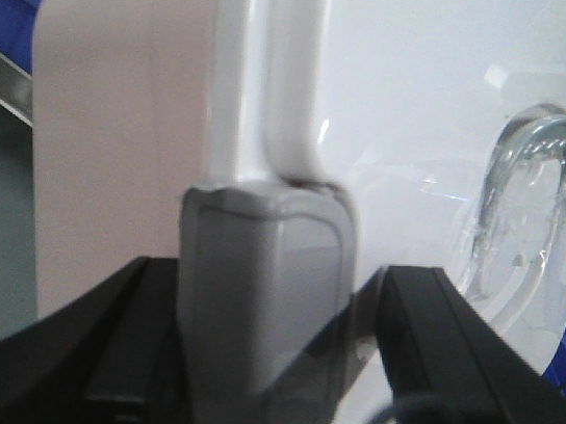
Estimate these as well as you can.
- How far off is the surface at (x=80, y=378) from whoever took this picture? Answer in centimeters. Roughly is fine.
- Somewhere near 8 centimeters.
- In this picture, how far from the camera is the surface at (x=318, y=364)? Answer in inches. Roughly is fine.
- Roughly 4 inches.
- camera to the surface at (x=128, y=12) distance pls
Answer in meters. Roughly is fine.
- It's roughly 0.11 meters from the lens.
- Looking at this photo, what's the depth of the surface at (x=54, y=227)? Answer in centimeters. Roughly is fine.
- That's 15 centimeters.
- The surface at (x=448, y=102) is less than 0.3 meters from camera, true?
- yep
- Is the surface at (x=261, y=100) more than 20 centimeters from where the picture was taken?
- nope
